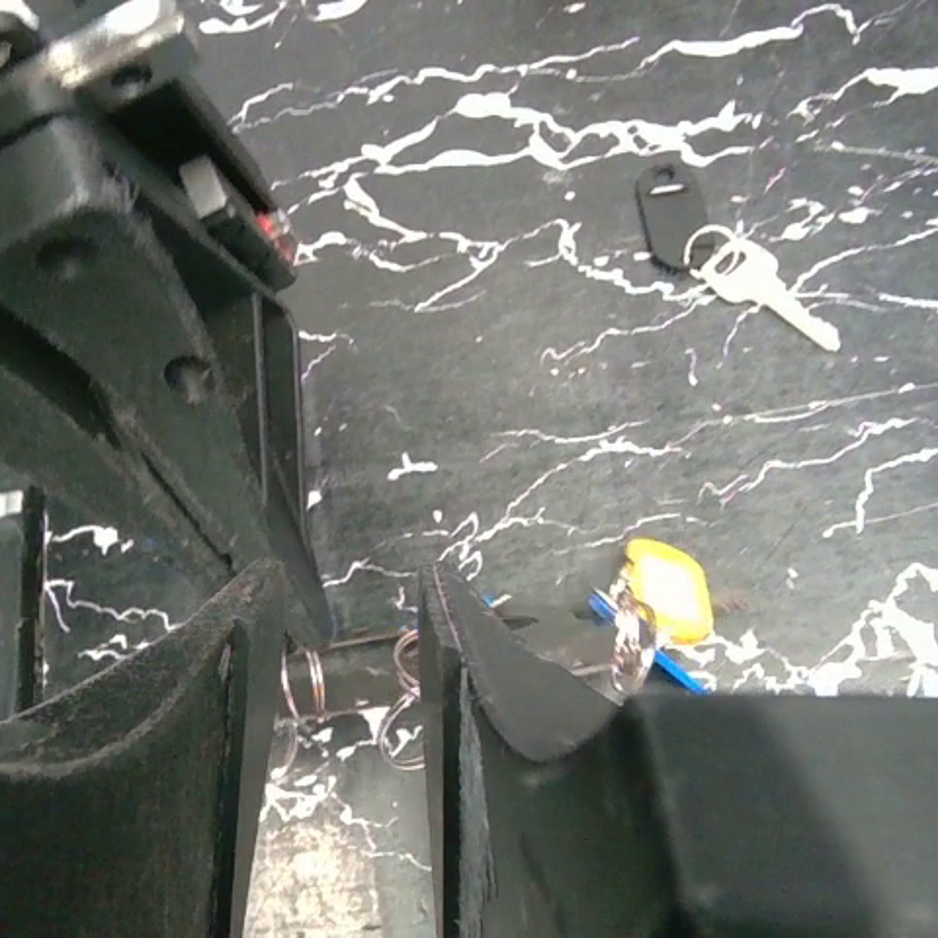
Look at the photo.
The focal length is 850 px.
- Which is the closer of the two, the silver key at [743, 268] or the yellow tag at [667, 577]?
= yellow tag
